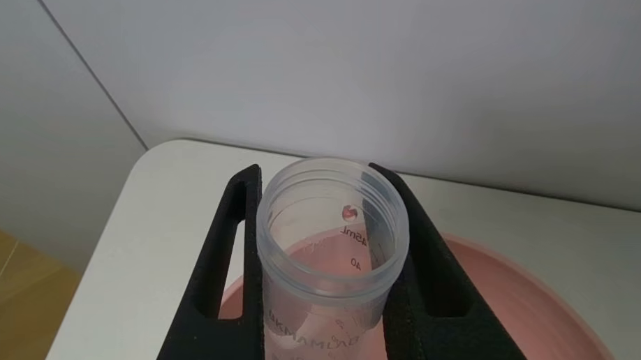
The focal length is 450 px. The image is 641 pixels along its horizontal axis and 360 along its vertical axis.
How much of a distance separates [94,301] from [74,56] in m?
0.14

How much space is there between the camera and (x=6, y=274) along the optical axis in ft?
3.35

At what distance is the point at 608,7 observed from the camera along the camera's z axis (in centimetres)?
15.1

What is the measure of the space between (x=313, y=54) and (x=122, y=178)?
0.782 feet

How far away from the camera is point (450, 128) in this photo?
0.721 feet

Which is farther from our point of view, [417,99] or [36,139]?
[36,139]

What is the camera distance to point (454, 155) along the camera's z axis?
0.786 feet

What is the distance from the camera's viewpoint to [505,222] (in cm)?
24.9

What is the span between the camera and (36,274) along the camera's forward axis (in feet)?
3.33

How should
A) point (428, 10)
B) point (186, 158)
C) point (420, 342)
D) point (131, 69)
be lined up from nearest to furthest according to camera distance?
point (420, 342), point (428, 10), point (131, 69), point (186, 158)

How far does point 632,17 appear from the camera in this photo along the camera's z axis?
15.2cm

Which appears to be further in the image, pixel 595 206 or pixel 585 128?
pixel 595 206

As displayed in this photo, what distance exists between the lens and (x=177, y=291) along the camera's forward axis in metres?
0.24

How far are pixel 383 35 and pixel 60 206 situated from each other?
0.45 m

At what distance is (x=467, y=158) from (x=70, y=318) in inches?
9.21

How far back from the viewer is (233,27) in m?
0.19

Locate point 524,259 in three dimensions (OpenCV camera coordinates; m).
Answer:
(0.104, 0.041, 0.239)

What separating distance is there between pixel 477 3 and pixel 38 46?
0.21m

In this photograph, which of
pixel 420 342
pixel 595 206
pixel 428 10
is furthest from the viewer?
pixel 595 206

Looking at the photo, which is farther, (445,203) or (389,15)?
(445,203)

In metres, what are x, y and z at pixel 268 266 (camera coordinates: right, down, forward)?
(-0.011, 0.017, 0.089)

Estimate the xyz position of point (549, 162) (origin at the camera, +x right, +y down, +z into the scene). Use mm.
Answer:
(110, -8, 228)

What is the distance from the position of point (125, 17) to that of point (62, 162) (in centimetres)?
22.1
